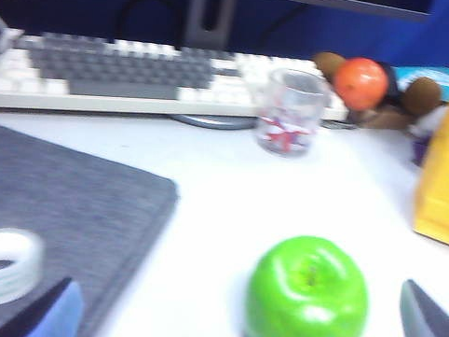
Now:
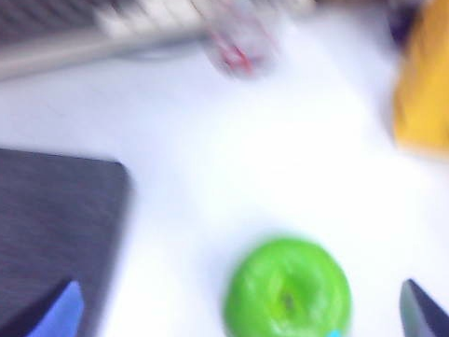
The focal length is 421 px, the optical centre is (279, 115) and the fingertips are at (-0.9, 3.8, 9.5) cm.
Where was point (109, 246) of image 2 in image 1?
[150, 229]
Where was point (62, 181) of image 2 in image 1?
[123, 176]
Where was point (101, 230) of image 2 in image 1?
[146, 214]
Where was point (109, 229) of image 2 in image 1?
[153, 216]
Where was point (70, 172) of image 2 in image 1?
[131, 172]
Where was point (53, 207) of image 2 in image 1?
[111, 192]
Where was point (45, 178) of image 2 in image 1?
[109, 172]
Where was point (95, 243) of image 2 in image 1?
[139, 223]
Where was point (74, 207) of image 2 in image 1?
[129, 196]
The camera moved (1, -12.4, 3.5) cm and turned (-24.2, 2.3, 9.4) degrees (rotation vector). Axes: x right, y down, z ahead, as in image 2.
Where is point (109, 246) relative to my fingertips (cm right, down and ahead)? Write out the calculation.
In image 1: (150, 229)
Lens distortion: small
Without the rotation = (150, 229) rotated by (24.2, -2.3, -9.4) degrees = (141, 70)
Disparity in y = 70 − 246 = -176 px
Pixels from centre = 70 − 115 = -45 px
Depth = (focal length × move down − pixels from centre × move ahead) ÷ disparity = (421 × (-12.4) − (-45) × 3.5) ÷ (-176) = (-5220.4 − (-157.5)) ÷ (-176) = -5062.9 ÷ (-176) = 28.8 cm
Right of the camera = (x − centre x) × depth ÷ focal length = (109 − 279) × 28.8 ÷ 421 = -11.6 cm
Down from the camera = (y − centre y) × depth ÷ focal length = (246 − 115) × 28.8 ÷ 421 = 9.0 cm
Offset = (right, down, depth) − fingertips = (-11.6, 9.0, 28.8) − (-0.9, 3.8, 9.5) = (-10.7, 5.2, 19.3) cm
Is that point where the fingertips would close? no
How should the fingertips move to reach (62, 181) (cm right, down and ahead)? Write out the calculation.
In image 1: (123, 176)
Lens distortion: small
Without the rotation = (123, 176) rotated by (24.2, -2.3, -9.4) degrees = (98, 23)
Disparity in y = 23 − 181 = -158 px
Pixels from centre = 23 − 115 = -92 px
Depth = (focal length × move down − pixels from centre × move ahead) ÷ disparity = (421 × (-12.4) − (-92) × 3.5) ÷ (-158) = (-5220.4 − (-322)) ÷ (-158) = -4898.4 ÷ (-158) = 31.0 cm
Right of the camera ≈ -15.8 cm
Down from the camera ≈ 4.8 cm
Offset = (right, down, depth) − fingertips = (-15.8, 4.8, 31.0) − (-0.9, 3.8, 9.5) = (-14.9, 1.0, 21.5) cm
Is that point where the fingertips would close? no
